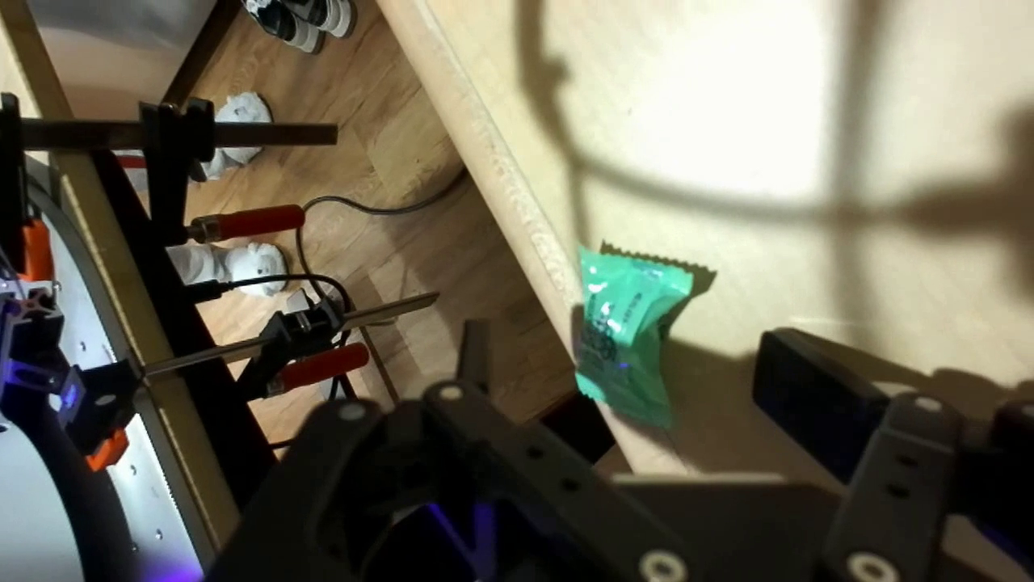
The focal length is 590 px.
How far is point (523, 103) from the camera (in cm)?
18.9
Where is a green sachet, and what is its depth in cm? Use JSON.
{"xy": [633, 288], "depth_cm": 16.9}
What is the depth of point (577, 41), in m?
0.175
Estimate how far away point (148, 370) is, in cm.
30.6
